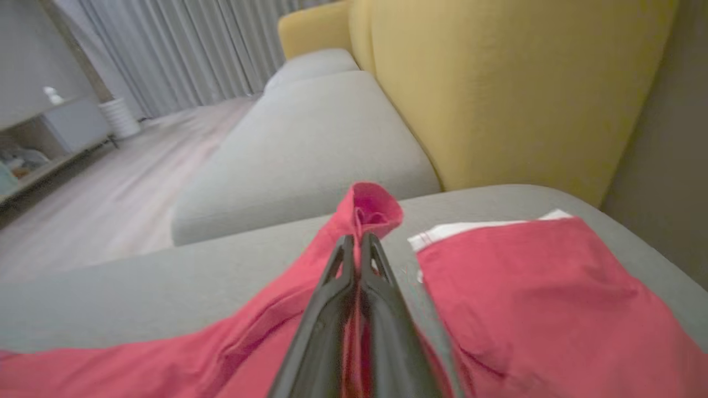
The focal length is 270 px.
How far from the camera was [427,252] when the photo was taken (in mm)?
230

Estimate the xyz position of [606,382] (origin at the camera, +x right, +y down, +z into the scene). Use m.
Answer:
(0.126, 0.081, 0.129)

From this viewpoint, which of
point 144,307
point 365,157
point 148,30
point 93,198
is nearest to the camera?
point 144,307

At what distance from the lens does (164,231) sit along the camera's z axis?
45.01 inches

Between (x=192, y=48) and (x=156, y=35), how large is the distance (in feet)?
1.236

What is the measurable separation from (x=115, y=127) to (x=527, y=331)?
3.542 m

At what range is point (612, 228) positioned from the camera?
0.954 feet

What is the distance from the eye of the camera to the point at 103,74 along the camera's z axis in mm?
2672

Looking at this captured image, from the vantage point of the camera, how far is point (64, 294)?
340 millimetres

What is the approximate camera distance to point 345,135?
2.054ft

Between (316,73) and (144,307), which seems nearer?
(144,307)

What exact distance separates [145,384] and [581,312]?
300 millimetres

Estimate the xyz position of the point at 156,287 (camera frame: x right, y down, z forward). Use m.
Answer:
(-0.230, 0.078, 0.311)

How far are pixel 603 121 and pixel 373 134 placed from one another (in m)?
0.404

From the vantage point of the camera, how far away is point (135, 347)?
8.61 inches

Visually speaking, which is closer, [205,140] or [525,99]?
[525,99]

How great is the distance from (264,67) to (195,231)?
322.2 centimetres

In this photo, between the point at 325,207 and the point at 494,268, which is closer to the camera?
the point at 494,268

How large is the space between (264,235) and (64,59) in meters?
3.553

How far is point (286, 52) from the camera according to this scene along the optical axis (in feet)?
7.700

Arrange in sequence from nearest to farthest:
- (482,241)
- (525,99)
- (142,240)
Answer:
(482,241)
(525,99)
(142,240)

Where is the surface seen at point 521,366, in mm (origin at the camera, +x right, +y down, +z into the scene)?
(84, 73, 135)

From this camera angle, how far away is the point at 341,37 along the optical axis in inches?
87.66
